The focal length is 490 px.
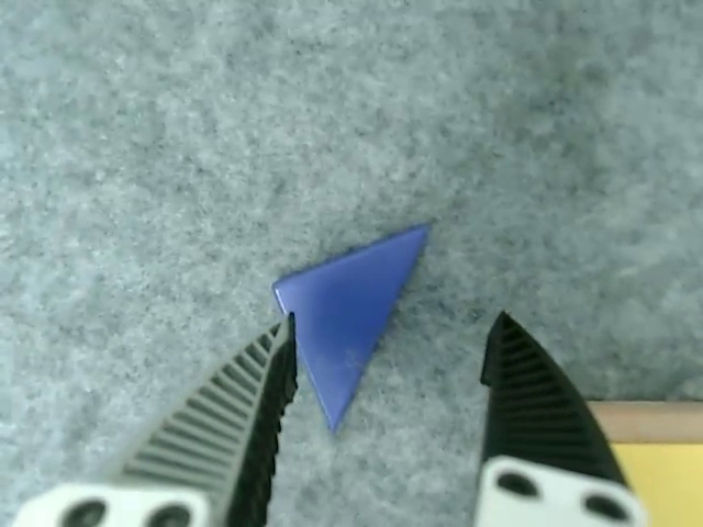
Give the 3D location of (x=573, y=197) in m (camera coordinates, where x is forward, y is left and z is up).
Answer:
(0.152, -0.068, 0.021)

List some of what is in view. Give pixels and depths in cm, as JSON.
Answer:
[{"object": "dark blue triangle", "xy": [352, 291], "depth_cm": 14.4}]

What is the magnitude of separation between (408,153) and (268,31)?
5.3 centimetres

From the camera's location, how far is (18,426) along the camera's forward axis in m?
0.152

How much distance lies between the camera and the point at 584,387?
15.9cm

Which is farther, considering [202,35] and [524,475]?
[202,35]

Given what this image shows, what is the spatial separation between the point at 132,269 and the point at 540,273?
124 mm

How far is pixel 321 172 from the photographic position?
0.147m

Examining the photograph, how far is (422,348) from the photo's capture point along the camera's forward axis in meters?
0.155

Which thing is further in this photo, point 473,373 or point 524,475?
point 473,373

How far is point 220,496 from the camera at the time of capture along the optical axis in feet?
0.243

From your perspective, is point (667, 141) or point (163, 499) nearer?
point (163, 499)

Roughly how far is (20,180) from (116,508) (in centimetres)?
11.4

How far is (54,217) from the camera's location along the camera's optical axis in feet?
0.478

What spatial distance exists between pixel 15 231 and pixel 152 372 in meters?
0.057

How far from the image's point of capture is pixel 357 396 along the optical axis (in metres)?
0.155

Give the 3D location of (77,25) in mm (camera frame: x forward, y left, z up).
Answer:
(139, 76, 67)

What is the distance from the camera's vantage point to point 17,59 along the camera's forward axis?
0.140m
